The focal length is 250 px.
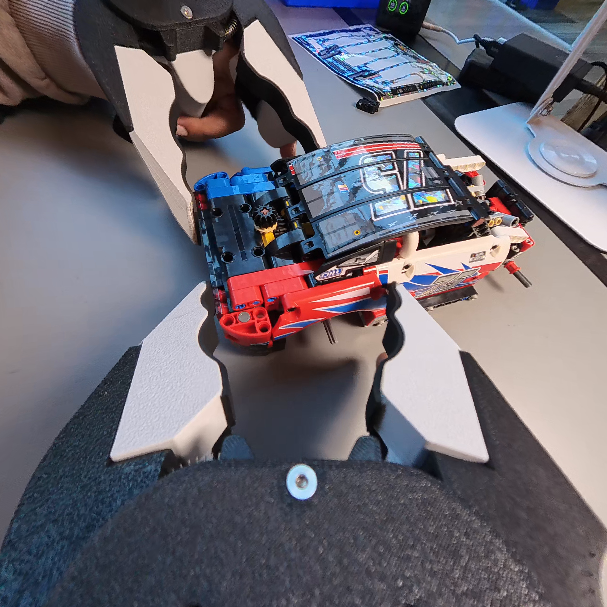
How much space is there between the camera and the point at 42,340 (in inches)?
5.85

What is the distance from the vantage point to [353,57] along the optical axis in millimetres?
352

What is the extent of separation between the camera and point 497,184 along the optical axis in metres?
0.193

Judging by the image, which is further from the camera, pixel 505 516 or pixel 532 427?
pixel 532 427

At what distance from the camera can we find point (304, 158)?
0.483 ft

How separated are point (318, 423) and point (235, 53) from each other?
24.5 cm

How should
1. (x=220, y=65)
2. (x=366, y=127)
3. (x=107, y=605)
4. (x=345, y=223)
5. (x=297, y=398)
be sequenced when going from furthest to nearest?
(x=366, y=127) → (x=220, y=65) → (x=297, y=398) → (x=345, y=223) → (x=107, y=605)

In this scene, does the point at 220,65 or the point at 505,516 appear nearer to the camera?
the point at 505,516

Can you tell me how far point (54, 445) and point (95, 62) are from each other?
174mm

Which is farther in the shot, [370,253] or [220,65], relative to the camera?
[220,65]

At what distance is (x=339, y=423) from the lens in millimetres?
148

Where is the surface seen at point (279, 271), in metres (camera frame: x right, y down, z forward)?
(-0.012, -0.017, 0.133)

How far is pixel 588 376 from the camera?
0.587 ft

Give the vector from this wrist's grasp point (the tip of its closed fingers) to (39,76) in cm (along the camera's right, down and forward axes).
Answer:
(-20.2, -15.9, 4.2)

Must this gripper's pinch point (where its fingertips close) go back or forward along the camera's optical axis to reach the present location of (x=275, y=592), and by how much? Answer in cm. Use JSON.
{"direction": "back", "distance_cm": 11.5}

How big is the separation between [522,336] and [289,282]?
18.1cm

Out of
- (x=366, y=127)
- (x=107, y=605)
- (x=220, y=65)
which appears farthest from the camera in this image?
(x=366, y=127)

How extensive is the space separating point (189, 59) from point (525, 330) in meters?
0.294

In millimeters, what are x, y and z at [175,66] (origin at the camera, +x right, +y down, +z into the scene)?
(-77, -144, 154)

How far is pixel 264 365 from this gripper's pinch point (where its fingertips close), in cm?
5.8

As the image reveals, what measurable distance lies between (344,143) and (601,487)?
249 mm

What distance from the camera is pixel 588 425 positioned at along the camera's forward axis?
163 mm

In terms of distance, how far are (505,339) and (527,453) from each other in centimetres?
15.9

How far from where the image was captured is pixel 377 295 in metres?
0.139

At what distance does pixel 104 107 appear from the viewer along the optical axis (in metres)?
0.249

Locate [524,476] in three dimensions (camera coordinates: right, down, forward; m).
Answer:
(0.047, 0.037, 0.054)

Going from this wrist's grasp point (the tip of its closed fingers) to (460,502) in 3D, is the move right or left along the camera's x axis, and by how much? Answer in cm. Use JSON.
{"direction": "right", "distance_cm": 2.9}
